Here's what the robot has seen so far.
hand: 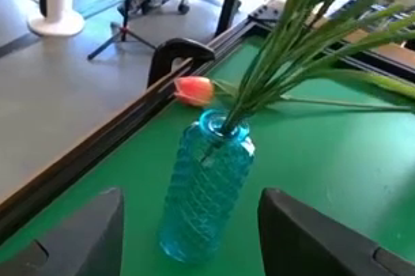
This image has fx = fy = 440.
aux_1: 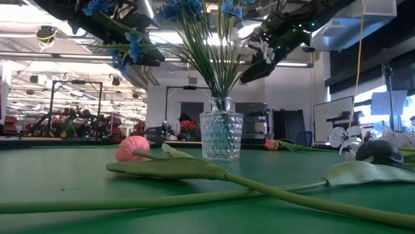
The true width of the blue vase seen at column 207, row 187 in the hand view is 0.05 m.
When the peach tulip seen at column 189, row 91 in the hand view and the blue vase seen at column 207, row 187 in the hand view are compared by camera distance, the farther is the peach tulip.
